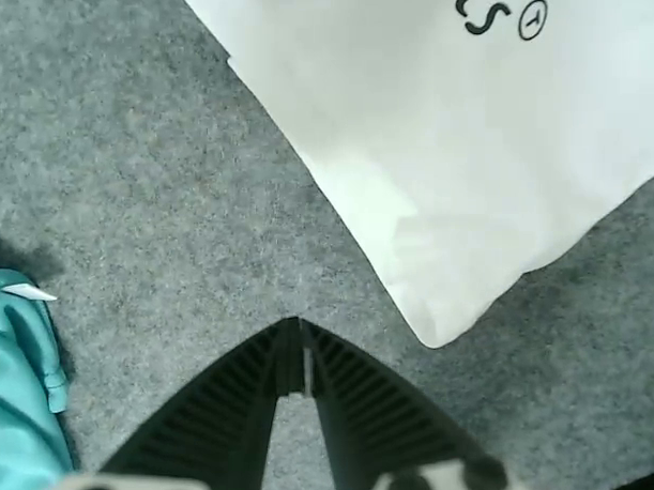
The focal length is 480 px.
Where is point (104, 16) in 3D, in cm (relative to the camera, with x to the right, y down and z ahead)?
(-7.1, -7.2, 15.5)

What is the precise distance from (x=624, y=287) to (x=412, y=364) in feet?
0.308

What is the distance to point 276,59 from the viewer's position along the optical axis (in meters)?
0.156

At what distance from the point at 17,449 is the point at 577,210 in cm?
24.0

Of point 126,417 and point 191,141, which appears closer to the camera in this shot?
point 191,141

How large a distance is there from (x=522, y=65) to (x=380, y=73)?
0.151ft

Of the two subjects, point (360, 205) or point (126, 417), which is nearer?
point (360, 205)

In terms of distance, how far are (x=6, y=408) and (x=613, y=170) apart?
24.8 centimetres

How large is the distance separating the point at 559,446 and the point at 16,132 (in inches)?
10.51

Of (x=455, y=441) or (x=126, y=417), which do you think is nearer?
(x=455, y=441)

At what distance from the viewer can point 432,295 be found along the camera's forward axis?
0.529 ft

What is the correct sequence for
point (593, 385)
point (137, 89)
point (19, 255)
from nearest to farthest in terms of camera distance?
1. point (137, 89)
2. point (19, 255)
3. point (593, 385)

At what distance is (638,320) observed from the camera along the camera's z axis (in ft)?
0.682

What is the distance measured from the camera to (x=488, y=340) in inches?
8.30

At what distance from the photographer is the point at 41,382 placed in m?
0.199

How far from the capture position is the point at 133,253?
189 mm

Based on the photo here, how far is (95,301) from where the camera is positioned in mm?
197

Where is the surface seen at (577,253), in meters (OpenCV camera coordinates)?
(0.101, 0.003, 0.195)

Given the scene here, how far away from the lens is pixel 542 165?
0.168 metres

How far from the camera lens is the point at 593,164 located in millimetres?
173

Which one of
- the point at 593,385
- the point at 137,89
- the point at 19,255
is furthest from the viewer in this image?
the point at 593,385

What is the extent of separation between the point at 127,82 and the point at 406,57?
92 mm

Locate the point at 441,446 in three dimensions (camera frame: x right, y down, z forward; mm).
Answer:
(19, 34, 82)
